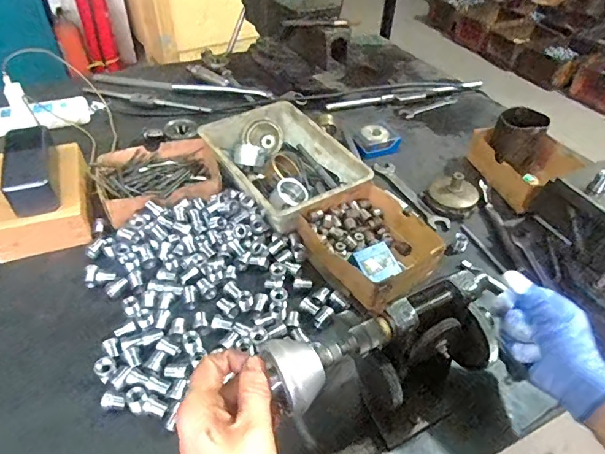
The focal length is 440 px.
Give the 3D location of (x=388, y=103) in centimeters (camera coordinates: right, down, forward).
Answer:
(18.2, -26.1, 93.3)

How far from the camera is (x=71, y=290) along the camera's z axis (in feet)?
1.845

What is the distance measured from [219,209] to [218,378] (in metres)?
0.360

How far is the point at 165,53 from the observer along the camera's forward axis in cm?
216.5

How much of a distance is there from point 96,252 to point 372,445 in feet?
1.376

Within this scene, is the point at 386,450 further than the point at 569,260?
No

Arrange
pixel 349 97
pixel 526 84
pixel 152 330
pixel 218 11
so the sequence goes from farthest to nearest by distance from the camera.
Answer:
pixel 526 84 > pixel 218 11 > pixel 349 97 > pixel 152 330

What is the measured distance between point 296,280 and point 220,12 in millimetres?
1866

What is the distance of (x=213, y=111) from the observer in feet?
2.849

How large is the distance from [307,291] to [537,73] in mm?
2568

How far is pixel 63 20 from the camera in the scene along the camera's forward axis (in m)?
2.012

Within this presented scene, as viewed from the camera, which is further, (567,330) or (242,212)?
(242,212)

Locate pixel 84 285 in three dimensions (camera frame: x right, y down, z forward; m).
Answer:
(-0.277, 0.075, 0.564)

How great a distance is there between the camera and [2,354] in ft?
1.650

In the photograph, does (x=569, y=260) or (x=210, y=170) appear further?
(x=210, y=170)

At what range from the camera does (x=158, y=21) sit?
205.5 centimetres

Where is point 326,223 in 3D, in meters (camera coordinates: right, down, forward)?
(0.033, -0.006, 0.614)

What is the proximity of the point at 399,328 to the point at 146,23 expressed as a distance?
7.281 feet

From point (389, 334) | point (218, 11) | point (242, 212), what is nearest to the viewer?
point (389, 334)

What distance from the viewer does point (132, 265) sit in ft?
1.913

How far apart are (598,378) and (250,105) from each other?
2.380ft

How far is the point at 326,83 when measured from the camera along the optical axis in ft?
3.288

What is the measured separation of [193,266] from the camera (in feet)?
1.881
